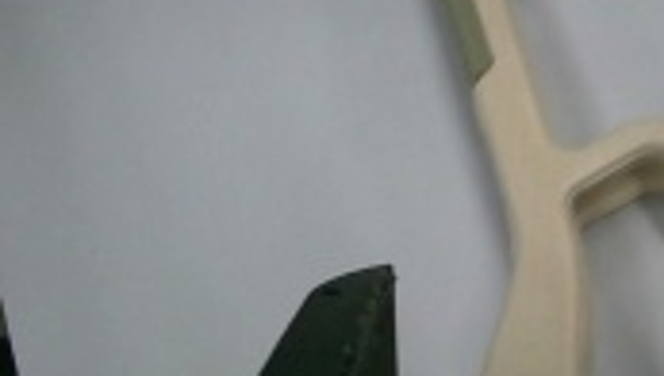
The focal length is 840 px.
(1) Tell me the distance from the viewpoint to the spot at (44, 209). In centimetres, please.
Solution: 19.4 centimetres.
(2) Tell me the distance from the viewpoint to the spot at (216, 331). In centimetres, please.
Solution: 16.4 centimetres.
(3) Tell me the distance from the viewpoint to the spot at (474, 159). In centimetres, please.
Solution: 16.6 centimetres.
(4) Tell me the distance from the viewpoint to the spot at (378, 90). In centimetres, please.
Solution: 18.3 centimetres.
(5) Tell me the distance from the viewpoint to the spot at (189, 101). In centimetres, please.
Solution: 19.8 centimetres.
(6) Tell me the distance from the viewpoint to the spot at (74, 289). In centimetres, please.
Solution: 18.0 centimetres.
